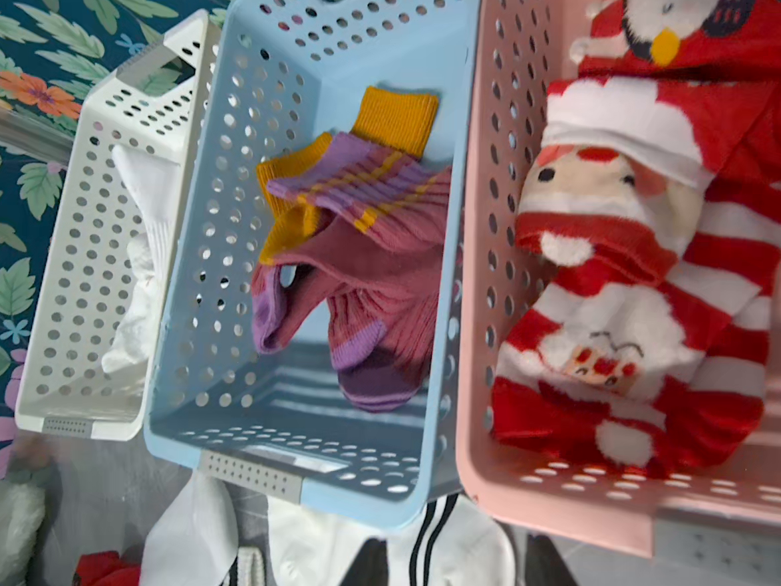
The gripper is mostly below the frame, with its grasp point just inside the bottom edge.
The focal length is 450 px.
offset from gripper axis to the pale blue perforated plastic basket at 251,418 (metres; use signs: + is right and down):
[-0.137, 0.119]
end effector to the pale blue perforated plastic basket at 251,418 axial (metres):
0.185
